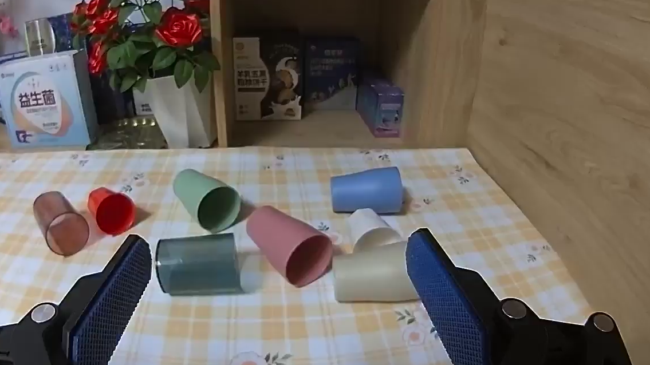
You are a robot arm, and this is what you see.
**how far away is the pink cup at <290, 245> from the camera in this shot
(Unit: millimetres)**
About 383 millimetres.

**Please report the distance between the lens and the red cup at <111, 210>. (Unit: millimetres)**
It's roughly 483 millimetres from the lens.

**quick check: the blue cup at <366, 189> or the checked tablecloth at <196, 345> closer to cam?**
The nearer one is the checked tablecloth.

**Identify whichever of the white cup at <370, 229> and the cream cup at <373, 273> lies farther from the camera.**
The white cup is more distant.

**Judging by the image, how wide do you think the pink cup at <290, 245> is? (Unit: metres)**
That'd be about 0.063 metres.

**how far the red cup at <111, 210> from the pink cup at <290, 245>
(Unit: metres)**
The distance is about 0.280 metres.

